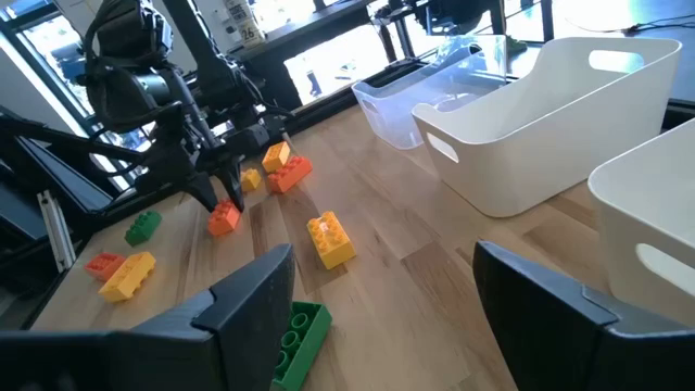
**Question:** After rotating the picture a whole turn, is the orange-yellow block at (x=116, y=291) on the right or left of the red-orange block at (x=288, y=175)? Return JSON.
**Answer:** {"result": "left"}

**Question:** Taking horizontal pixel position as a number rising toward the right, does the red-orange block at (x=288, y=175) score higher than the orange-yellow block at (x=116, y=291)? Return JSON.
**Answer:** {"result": "yes"}

